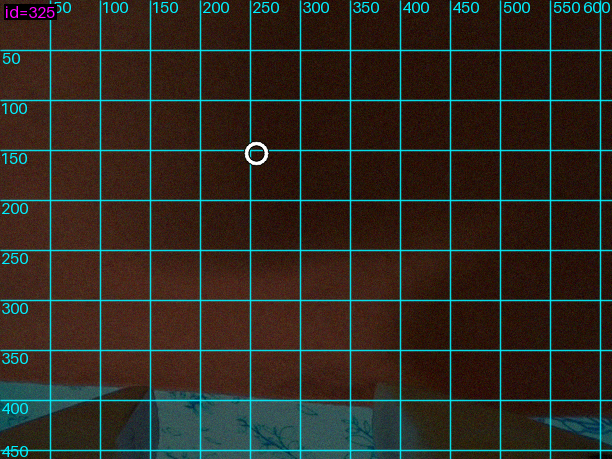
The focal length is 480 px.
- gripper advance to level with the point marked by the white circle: 24 millimetres
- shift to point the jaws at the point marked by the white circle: 2 millimetres left and 44 millimetres up
